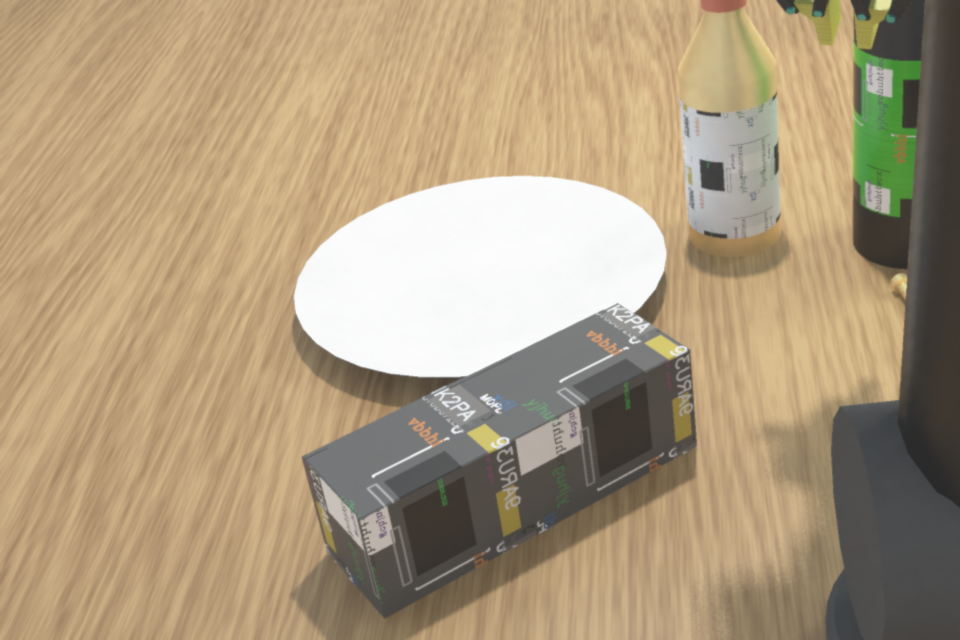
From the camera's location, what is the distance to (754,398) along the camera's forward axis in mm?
853

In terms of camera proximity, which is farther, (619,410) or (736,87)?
(736,87)

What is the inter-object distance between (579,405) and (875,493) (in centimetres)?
22.1

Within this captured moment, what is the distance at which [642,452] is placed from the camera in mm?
798

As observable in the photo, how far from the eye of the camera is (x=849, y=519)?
624 millimetres

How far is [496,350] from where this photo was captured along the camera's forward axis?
36.19 inches

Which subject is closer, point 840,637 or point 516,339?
point 840,637

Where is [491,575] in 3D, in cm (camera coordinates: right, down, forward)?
(0.6, 13.7, 75.8)

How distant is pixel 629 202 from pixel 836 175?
0.164 metres

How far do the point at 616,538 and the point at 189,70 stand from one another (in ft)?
2.748

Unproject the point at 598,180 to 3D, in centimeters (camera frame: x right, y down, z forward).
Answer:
(9.3, -10.9, 110.9)

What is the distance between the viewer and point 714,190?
0.963m

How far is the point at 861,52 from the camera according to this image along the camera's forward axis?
2.909 ft

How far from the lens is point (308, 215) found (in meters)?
1.129

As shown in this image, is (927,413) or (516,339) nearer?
(927,413)

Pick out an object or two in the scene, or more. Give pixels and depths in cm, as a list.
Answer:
- bottle (730, 134): 93.6 cm
- box (501, 455): 73.8 cm

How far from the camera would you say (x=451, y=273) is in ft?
3.332

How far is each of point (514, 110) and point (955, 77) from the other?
805 millimetres
